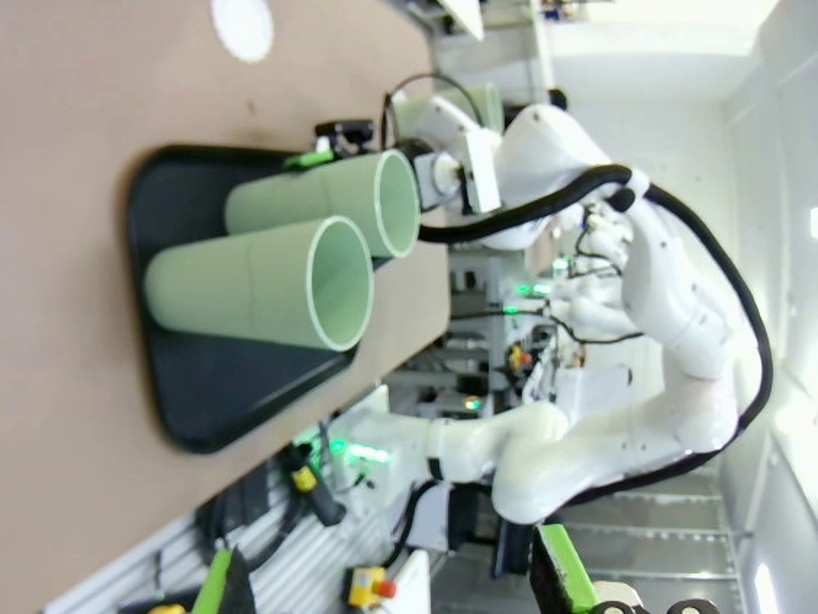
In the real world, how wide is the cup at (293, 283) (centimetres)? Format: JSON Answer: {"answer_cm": 7.3}
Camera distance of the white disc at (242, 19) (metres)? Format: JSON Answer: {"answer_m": 0.452}
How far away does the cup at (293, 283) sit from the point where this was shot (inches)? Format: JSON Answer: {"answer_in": 12.0}
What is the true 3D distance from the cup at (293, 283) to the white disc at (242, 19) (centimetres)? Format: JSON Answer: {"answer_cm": 34.0}
